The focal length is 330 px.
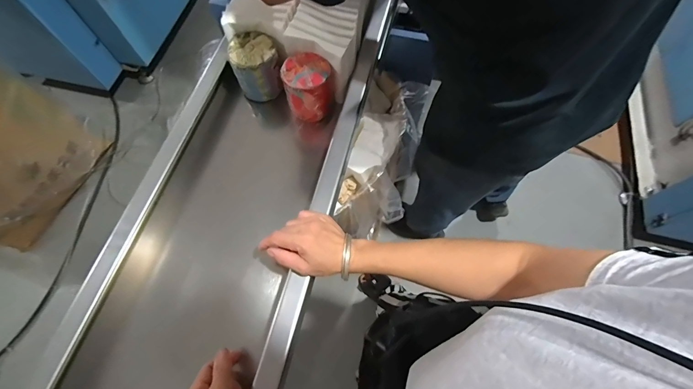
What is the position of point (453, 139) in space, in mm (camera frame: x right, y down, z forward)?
(214, -110, 652)

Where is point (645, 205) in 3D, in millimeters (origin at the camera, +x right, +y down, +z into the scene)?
(1207, 45, 1315)

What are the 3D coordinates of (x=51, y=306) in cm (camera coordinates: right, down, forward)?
(-125.1, 47.4, 138.2)

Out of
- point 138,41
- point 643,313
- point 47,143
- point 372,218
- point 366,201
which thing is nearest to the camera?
point 643,313

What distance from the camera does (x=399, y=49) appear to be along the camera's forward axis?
0.867 metres

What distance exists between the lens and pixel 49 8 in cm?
127.6

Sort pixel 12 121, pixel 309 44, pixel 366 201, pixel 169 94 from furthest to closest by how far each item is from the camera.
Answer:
pixel 169 94
pixel 12 121
pixel 366 201
pixel 309 44

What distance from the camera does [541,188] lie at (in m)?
1.424

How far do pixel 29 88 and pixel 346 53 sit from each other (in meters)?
1.377

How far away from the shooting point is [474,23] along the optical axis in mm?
376

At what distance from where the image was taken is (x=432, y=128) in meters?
0.660

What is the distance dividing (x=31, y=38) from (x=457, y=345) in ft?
6.968

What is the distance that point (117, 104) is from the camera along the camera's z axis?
67.85 inches

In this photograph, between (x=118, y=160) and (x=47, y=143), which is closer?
(x=47, y=143)

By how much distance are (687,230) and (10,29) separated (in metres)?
2.793

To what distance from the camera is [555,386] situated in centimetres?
20.1

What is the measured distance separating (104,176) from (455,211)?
159.5 centimetres

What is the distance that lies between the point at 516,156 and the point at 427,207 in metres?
0.438

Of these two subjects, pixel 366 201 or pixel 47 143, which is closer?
pixel 366 201

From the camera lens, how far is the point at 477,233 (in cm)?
145.2

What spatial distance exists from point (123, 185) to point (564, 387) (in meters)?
1.836

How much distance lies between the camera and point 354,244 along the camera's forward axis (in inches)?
17.81

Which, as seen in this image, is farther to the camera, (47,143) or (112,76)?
(112,76)
